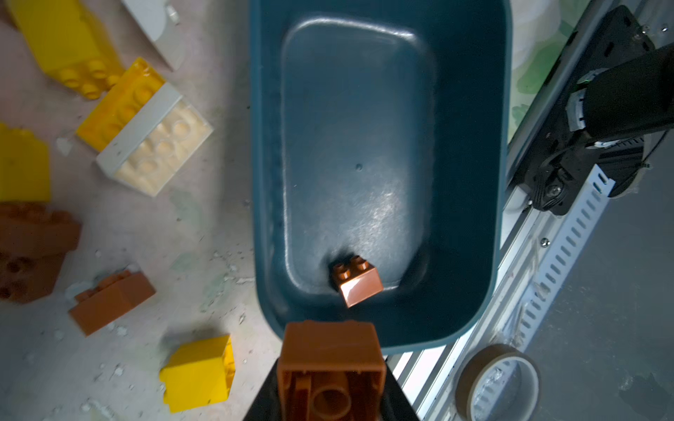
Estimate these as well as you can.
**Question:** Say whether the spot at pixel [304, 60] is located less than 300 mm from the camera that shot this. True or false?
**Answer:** true

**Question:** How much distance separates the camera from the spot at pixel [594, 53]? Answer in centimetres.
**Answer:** ~23.1 cm

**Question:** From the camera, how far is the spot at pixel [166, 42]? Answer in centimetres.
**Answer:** ~15.4 cm

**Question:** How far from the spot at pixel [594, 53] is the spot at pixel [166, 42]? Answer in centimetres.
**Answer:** ~37.4 cm

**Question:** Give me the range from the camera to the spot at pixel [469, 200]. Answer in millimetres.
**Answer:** ~179 mm

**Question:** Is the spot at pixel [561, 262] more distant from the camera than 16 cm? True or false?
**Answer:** true

